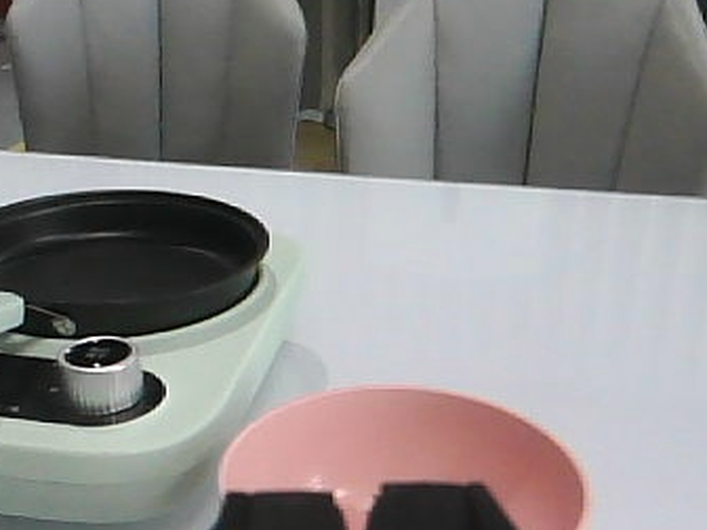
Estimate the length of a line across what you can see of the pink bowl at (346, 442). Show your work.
Physical size ~ 13.0 cm
Opposite edges: (224, 460), (585, 486)
Apparent size = sqrt((585 - 224)**2 + (486 - 460)**2) = 362 px
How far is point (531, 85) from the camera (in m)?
1.33
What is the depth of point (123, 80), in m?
1.79
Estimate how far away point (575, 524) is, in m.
0.35
